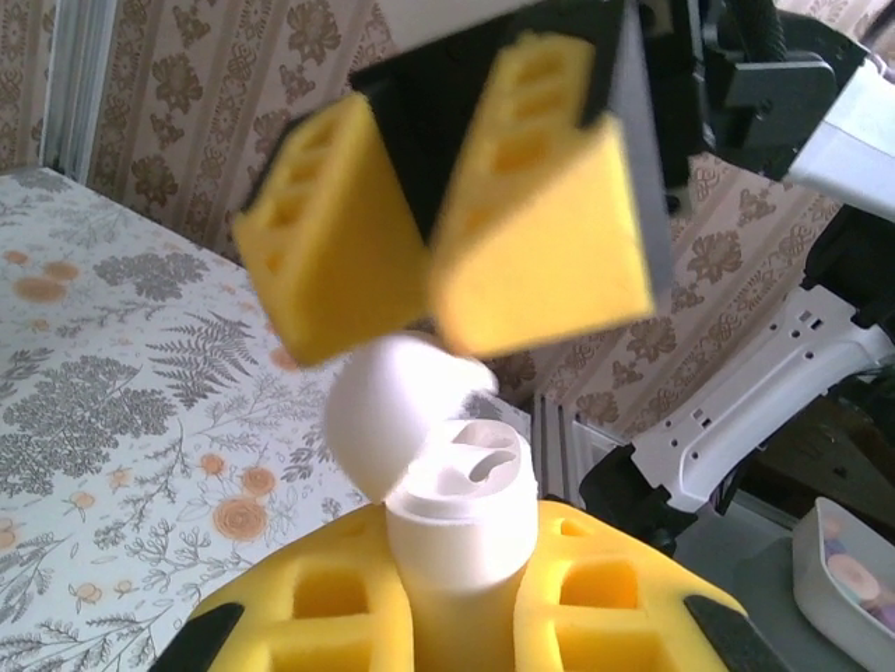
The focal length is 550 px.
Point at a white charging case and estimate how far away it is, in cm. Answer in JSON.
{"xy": [460, 525], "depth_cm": 6.5}
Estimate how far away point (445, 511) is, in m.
0.066
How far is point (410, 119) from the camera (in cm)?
14.4
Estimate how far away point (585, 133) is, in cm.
8.0
